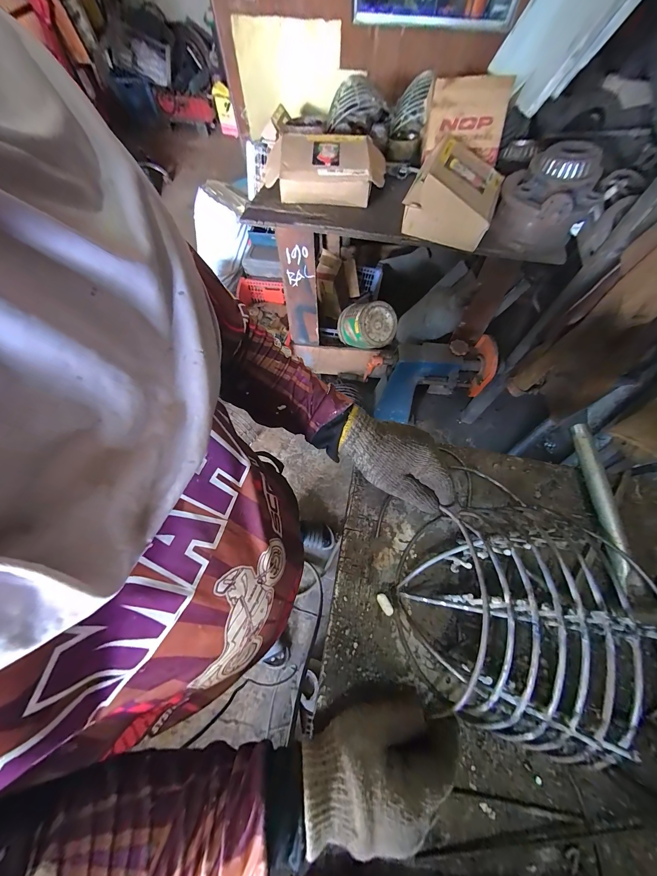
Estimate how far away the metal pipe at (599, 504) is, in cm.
38.3
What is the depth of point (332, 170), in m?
0.86
